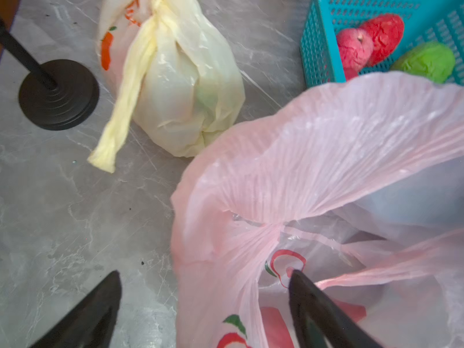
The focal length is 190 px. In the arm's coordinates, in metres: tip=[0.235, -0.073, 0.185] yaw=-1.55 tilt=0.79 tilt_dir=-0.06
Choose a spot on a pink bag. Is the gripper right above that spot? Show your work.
Pink bag: pixel (302, 162)
Where the gripper would land: (197, 255)
Gap right in the image ≈ 0.045 m
Gap up in the image ≈ 0.052 m
Image right, in the arm's axes = (cos(yaw), sin(yaw)) = (cos(-1.55), sin(-1.55)) = (0.021, -1.000)
Image up, in the arm's axes = (-sin(yaw), cos(yaw)) = (1.000, 0.021)
Move = gap right × image right + gap up × image up = 0.045 × (0.021, -1.000) + 0.052 × (1.000, 0.021) = (0.053, -0.044) m
Target = tip + move = (0.235, -0.073) + (0.053, -0.044) = (0.288, -0.117) m
Distance to move = √(0.053² + (-0.044)²) = 0.069 m
Lined up (within 0.02 m)? 0.069 ≥ 0.02, so no
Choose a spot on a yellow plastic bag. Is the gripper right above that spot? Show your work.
Yellow plastic bag: pixel (175, 77)
Where the gripper would land: (197, 255)
Gap right in the image ≈ -0.029 m
Gap up in the image ≈ 0.172 m
Image right, in the arm's axes = (cos(yaw), sin(yaw)) = (cos(-1.55), sin(-1.55)) = (0.021, -1.000)
Image up, in the arm's axes = (-sin(yaw), cos(yaw)) = (1.000, 0.021)
Move = gap right × image right + gap up × image up = -0.029 × (0.021, -1.000) + 0.172 × (1.000, 0.021) = (0.171, 0.033) m
Target = tip + move = (0.235, -0.073) + (0.171, 0.033) = (0.406, -0.040) m
Distance to move = √(0.171² + 0.033²) = 0.174 m
Lined up (within 0.02 m)? 0.174 ≥ 0.02, so no
